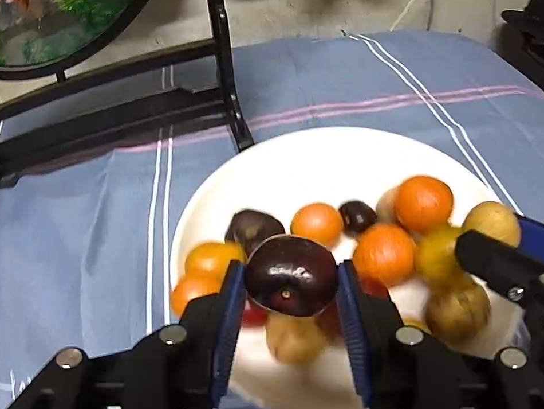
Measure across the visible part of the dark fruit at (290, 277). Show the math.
True span ≈ 2.7 cm
Edge pixels: (283, 314), (300, 236)
Span in the image = √((300 - 283)² + (314 - 236)²) = 80 px
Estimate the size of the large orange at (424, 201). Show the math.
True span ≈ 3.9 cm
Edge pixels: (415, 233), (431, 177)
Span in the image = √((431 - 415)² + (233 - 177)²) = 58 px
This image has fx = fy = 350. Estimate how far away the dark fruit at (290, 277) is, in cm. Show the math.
Depth = focal length × true span / span in the image = 350 × 2.7 / 80 = 11.8 cm
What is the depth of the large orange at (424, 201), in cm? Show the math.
Depth = focal length × true span / span in the image = 350 × 3.9 / 58 = 23.5 cm
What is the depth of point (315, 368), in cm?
19.7
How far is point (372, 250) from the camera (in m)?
0.217
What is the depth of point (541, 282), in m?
0.088
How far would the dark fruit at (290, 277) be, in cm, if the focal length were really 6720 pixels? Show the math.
Depth = focal length × true span / span in the image = 6720 × 2.7 / 80 = 226.8 cm
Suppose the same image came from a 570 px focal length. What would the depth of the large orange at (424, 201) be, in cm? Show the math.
Depth = focal length × true span / span in the image = 570 × 3.9 / 58 = 38.3 cm
